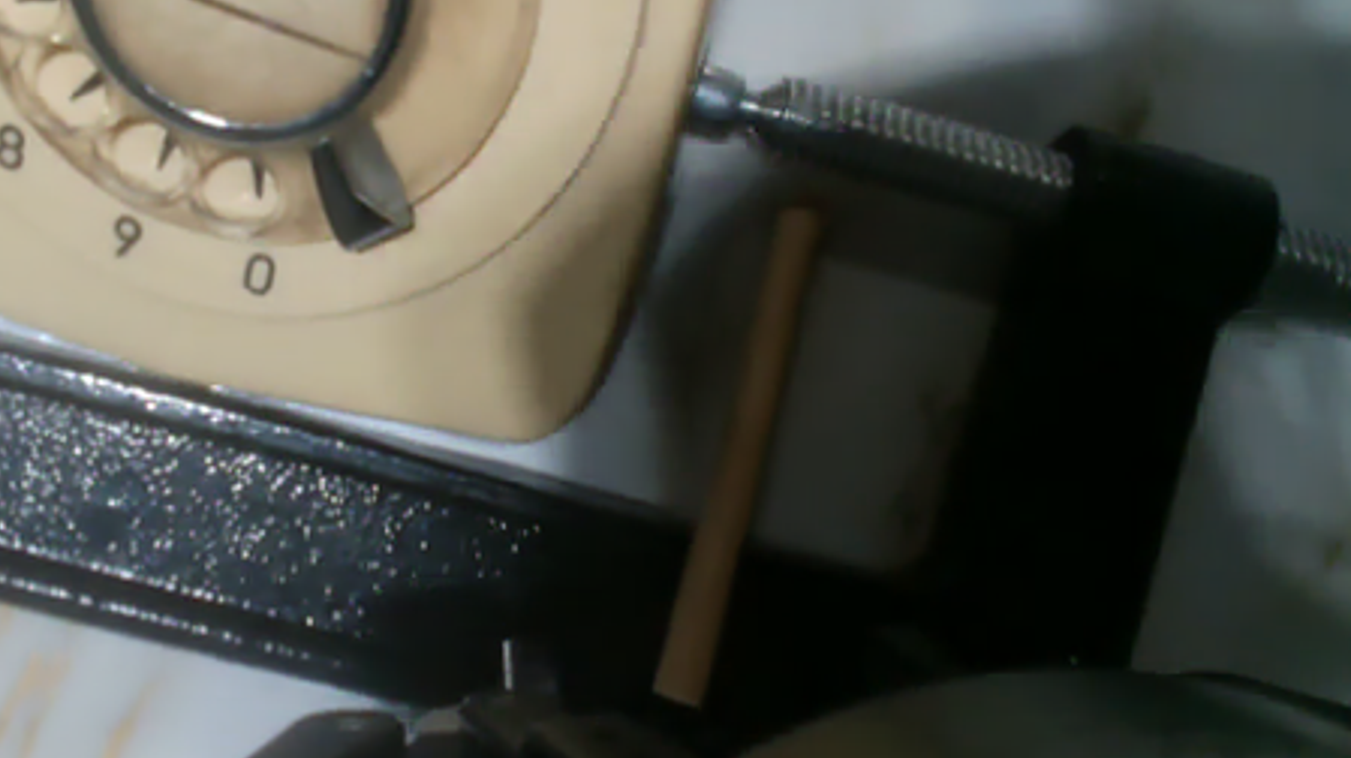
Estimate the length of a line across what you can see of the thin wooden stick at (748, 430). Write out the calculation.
Real span ≈ 9.6 cm
Endpoints: (677, 699), (808, 208)
Span in the image = √((808 - 677)² + (699 - 208)²) = 508 px
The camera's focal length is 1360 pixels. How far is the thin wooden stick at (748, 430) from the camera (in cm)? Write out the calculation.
Depth = focal length × real span / span in the image = 1360 × 9.6 / 508 = 25.7 cm
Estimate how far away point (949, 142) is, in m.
0.25
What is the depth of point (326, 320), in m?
0.21
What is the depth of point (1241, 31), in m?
0.28
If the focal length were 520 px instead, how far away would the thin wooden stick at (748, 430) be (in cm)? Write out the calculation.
Depth = focal length × real span / span in the image = 520 × 9.6 / 508 = 9.8 cm
